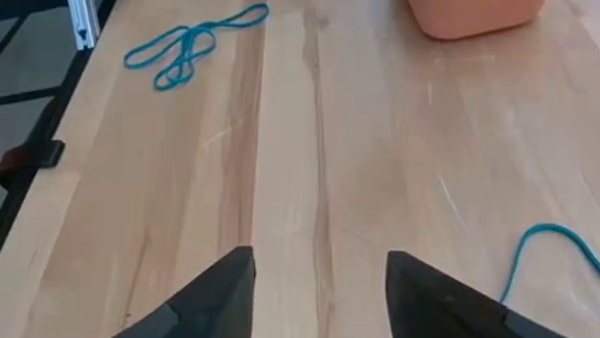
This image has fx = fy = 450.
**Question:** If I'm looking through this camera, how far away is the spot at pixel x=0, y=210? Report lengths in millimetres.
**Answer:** That's 324 mm.

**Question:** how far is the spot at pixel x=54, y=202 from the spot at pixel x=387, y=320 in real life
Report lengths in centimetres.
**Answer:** Estimated: 25.1 cm.

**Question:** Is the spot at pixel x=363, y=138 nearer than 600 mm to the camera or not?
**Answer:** Yes

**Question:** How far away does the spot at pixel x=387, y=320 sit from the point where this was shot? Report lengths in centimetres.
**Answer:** I'd say 21.6 cm.

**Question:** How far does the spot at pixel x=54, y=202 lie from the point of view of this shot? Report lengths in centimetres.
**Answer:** The camera is 31.8 cm from the spot at pixel x=54, y=202.

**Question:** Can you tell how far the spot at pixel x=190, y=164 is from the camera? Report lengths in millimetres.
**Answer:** Maybe 315 mm.

